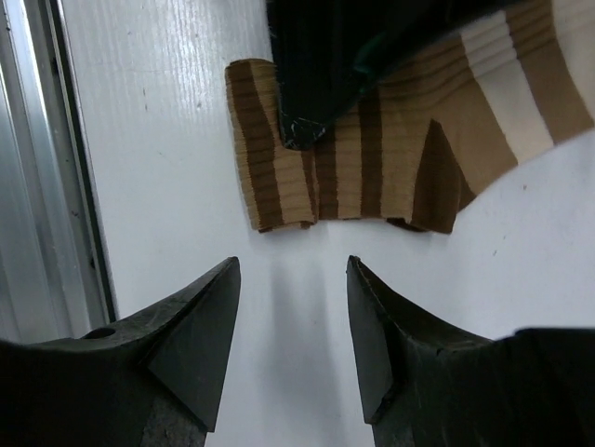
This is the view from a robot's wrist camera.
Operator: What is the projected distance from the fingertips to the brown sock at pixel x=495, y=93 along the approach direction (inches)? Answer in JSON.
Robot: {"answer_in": 3.8}
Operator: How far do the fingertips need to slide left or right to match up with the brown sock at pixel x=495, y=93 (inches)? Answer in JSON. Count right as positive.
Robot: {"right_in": 4.2}
